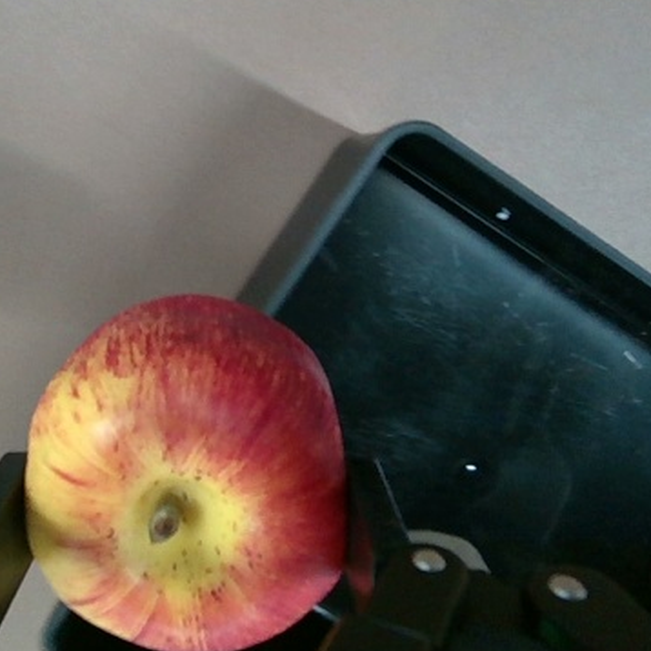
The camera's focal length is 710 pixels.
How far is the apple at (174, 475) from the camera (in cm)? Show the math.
Actual size ≈ 6.5 cm
Edge pixels: (25, 482), (345, 468)
Size in the image = √((345 − 25)² + (482 − 468)²) = 320 px
Distance = focal length × actual size ÷ size in the image = 710 × 6.5 ÷ 320 = 14.4 cm
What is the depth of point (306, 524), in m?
0.137
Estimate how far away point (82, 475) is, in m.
0.134
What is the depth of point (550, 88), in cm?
32.3
